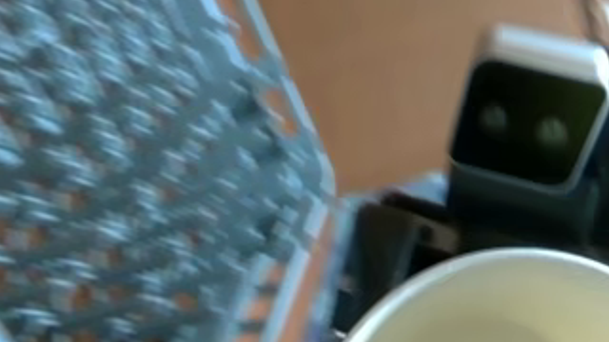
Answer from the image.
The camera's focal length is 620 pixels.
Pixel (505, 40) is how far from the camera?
~0.191m
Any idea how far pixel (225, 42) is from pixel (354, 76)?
~0.272m
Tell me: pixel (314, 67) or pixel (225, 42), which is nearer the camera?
pixel (225, 42)
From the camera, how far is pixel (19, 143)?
~0.424m
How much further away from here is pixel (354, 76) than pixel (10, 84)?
~0.479m
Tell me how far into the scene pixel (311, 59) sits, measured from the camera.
~0.912m
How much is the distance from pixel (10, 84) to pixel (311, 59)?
~0.536m
